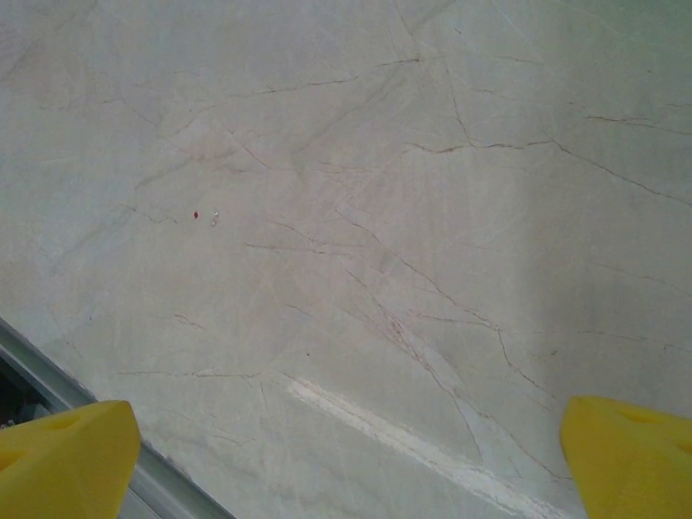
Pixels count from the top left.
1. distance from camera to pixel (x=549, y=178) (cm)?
18.4 centimeters
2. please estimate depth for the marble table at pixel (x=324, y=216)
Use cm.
24.0 centimeters
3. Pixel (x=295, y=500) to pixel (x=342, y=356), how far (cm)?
8.5 centimeters
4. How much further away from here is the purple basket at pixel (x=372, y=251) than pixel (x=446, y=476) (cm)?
Not in frame
